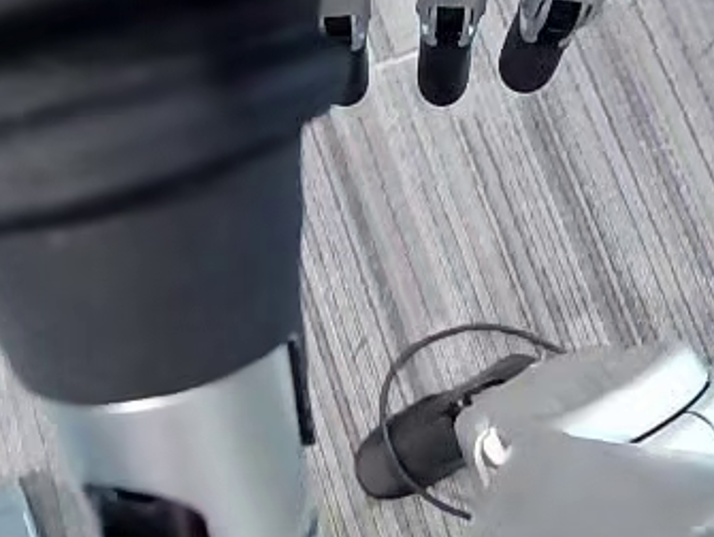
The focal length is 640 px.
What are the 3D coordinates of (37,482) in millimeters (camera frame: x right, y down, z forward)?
(-295, 196, 598)

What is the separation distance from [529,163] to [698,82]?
16.3cm

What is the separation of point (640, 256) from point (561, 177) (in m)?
0.096

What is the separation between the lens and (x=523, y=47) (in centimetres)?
16.4

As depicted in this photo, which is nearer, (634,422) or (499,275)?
(634,422)

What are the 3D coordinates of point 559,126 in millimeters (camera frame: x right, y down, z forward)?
(182, -129, 588)

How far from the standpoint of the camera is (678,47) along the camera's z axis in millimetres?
583

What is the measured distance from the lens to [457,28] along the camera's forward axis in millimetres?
168

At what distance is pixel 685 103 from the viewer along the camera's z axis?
0.577m

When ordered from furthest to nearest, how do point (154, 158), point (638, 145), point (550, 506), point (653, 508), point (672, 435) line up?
point (638, 145)
point (672, 435)
point (550, 506)
point (653, 508)
point (154, 158)

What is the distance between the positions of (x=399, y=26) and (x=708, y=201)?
0.320m

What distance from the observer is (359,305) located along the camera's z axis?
1.942ft

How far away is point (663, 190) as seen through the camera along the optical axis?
0.572 metres

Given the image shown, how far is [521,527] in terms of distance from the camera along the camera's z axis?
220 mm

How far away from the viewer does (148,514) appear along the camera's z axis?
0.066 meters

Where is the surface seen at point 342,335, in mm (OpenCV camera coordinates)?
(-15, 61, 590)

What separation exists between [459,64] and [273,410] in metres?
0.144

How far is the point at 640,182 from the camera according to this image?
1.887 feet

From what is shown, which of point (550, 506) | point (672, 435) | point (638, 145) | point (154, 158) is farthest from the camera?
point (638, 145)

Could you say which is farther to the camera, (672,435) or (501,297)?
(501,297)

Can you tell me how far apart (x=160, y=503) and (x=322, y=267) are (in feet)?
1.756

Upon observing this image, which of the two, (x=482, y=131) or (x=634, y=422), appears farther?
(x=482, y=131)

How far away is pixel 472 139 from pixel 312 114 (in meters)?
0.558
